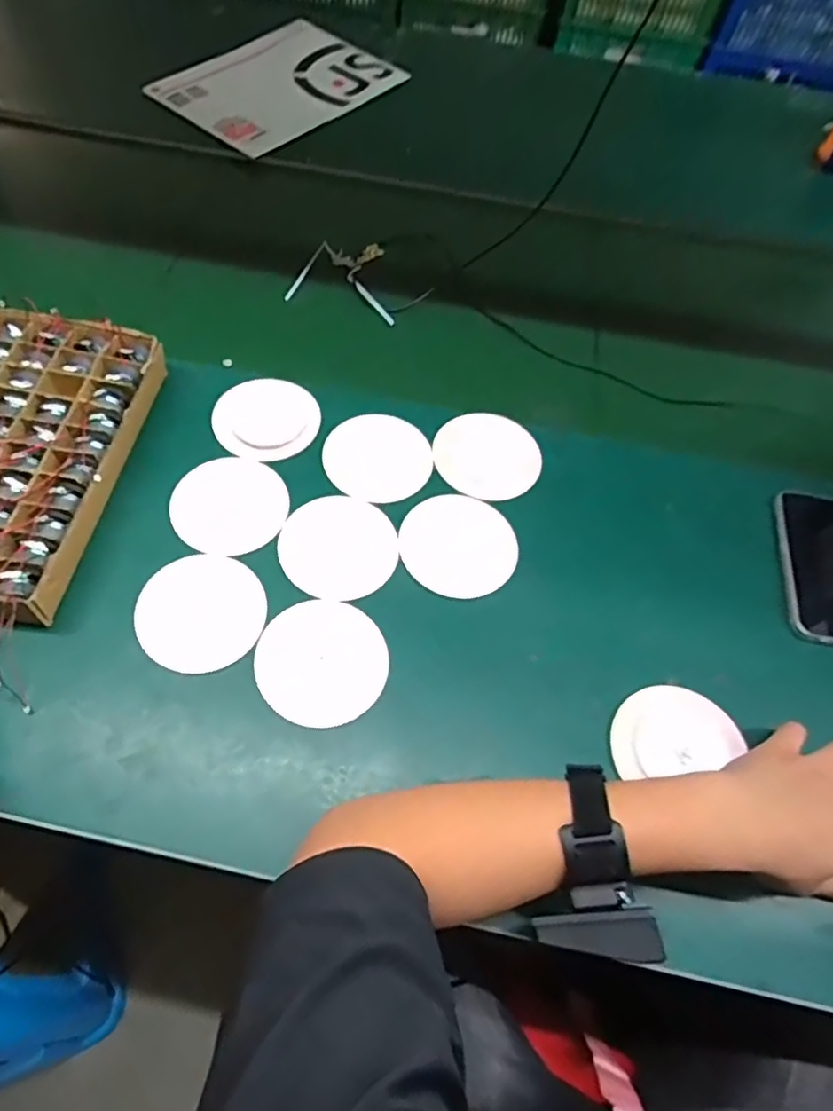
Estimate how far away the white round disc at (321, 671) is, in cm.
48.7
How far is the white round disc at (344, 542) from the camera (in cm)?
53.9
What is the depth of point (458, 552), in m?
0.540
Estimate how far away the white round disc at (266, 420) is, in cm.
59.8
